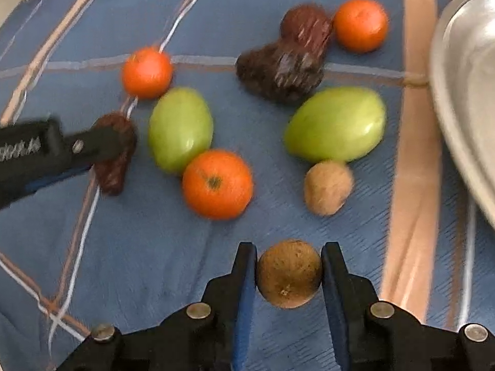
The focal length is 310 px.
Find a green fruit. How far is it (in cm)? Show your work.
Position in the image: (342, 123)
Endpoints: (287, 125), (384, 123)
Size in pixels = sqrt((384 - 287)^2 + (125 - 123)^2) = 97 px
Actual size ≈ 4.8 cm
Depth = focal length * actual size / size in pixels = 310 * 4.8 / 97 = 15.3 cm
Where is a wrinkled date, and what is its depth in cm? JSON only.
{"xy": [111, 171], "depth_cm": 16.5}
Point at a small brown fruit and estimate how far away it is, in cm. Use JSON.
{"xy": [287, 270], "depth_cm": 10.8}
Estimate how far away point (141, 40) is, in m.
0.246
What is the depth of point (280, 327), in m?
0.139
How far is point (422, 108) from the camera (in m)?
0.171
